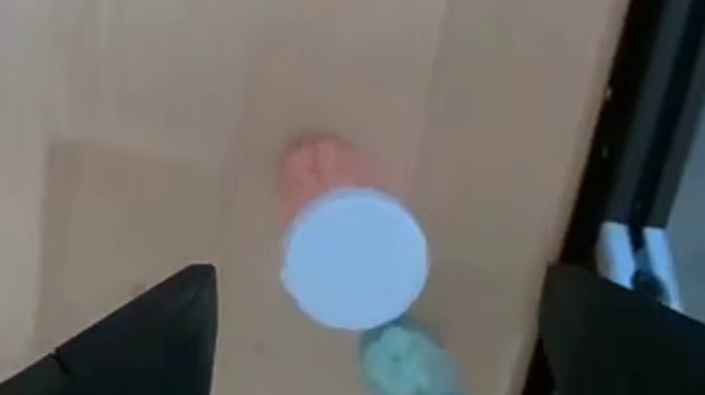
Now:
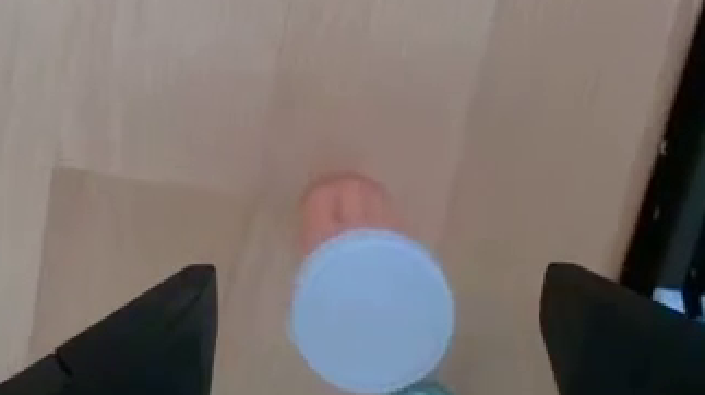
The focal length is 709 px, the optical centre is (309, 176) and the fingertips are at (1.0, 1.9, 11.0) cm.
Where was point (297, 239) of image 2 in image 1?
[280, 193]
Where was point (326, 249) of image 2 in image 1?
[310, 211]
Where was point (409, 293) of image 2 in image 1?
[387, 243]
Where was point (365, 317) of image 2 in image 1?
[350, 264]
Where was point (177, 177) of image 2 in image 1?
[167, 145]
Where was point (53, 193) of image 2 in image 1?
[51, 165]
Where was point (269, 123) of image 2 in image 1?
[248, 91]
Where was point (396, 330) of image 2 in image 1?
[378, 274]
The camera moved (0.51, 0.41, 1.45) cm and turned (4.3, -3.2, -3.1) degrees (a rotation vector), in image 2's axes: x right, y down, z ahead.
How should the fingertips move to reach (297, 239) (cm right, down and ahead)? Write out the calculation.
Same point in image 1: (280, 193)
Lens distortion: small
Corrected for the turn = (280, 193) rotated by (-4.3, 3.2, 3.1) degrees = (317, 246)
Parallax in x = 317 − 297 = 20 px
Pixels from centre = 317 − 309 = 8 px
Depth = (focal length × move right − pixels from centre × move ahead) ÷ parallax = (709 × 0.51 − 8 × 1.45) ÷ 20 = (361.59 − 11.6) ÷ 20 = 349.99 ÷ 20 = 17.5 cm
Right of the camera = (x − centre x) × depth ÷ focal length = (297 − 309) × 17.5 ÷ 709 = -0.3 cm
Down from the camera = (y − centre y) × depth ÷ focal length = (239 − 176) × 17.5 ÷ 709 = 1.6 cm
Offset = (right, down, depth) − fingertips = (-0.3, 1.6, 17.5) − (1.0, 1.9, 11.0) = (-1.3, -0.3, 6.5) cm
Between the fingers? no
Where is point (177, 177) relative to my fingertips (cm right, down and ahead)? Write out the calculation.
Same point in image 1: (167, 145)
Lens distortion: small
Corrected for the turn = (167, 145) rotated by (-4.3, 3.2, 3.1) degrees = (208, 192)
Parallax in x = 208 − 177 = 31 px
Pixels from centre = 208 − 309 = -101 px
Depth = (focal length × move right − pixels from centre × move ahead) ÷ parallax = (709 × 0.51 − (-101) × 1.45) ÷ 31 = (361.59 − (-146.45)) ÷ 31 = 508.04 ÷ 31 = 16.4 cm
Right of the camera = (x − centre x) × depth ÷ focal length = (177 − 309) × 16.4 ÷ 709 = -3.1 cm
Down from the camera = (y − centre y) × depth ÷ focal length = (177 − 176) × 16.4 ÷ 709 = 0.0 cm
Offset = (right, down, depth) − fingertips = (-3.1, 0.0, 16.4) − (1.0, 1.9, 11.0) = (-4.1, -1.9, 5.4) cm
Between the fingers? no
